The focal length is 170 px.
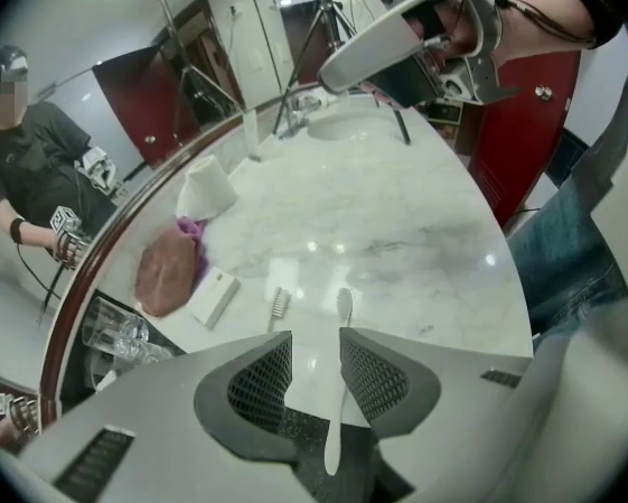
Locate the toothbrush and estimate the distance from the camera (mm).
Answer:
(337, 382), 135 mm

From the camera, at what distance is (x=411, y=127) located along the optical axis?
1.335ft

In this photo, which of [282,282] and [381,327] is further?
[282,282]

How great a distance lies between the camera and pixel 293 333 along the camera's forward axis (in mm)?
171

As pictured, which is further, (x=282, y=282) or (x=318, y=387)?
(x=282, y=282)

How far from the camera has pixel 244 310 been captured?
19.7 centimetres

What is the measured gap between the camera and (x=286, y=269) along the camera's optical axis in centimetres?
21.9

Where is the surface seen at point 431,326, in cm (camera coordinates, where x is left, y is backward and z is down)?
(-11.7, -14.1, 7.5)

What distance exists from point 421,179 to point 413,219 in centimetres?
10.8

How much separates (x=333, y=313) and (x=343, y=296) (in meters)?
0.022

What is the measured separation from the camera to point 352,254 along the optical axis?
0.210 m

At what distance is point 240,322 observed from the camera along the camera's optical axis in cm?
19.0

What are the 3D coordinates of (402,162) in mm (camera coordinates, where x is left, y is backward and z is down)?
(-184, -302, -183)

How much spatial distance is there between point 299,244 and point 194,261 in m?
0.162

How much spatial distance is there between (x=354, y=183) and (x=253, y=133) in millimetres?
341

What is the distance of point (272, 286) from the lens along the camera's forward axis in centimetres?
21.0

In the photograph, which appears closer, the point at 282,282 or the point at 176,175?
the point at 282,282

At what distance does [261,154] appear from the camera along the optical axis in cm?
49.4
